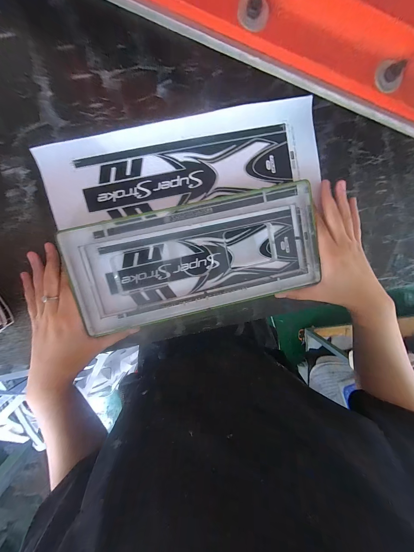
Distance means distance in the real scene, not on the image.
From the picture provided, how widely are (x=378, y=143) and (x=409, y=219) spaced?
0.119 m

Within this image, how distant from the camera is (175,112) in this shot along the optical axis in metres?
0.255

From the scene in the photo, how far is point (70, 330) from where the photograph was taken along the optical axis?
0.248 metres

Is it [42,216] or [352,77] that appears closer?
[352,77]

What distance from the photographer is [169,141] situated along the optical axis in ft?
0.831

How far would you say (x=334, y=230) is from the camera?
0.266m

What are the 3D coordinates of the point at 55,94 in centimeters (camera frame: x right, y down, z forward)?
(-17.6, -21.2, 24.2)

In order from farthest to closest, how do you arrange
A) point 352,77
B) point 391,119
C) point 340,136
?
point 340,136
point 391,119
point 352,77

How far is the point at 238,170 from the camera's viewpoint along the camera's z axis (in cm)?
26.8

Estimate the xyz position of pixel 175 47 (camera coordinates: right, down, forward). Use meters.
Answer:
(-0.037, -0.267, 0.242)

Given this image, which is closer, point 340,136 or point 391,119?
point 391,119

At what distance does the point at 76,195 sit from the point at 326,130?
0.332 meters

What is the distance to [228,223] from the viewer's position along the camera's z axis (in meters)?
0.272

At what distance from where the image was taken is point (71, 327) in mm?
249

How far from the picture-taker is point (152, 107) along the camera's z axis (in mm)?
253

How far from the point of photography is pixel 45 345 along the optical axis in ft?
0.793

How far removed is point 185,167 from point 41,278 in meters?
0.224

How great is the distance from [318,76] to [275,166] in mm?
90

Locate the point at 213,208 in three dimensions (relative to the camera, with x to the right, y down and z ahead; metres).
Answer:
(0.008, -0.086, 0.265)

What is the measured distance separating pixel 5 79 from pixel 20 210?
5.62 inches

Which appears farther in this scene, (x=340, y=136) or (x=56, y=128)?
(x=340, y=136)

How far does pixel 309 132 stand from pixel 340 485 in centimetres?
54.0

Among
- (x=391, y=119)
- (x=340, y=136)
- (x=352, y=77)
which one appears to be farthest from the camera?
(x=340, y=136)
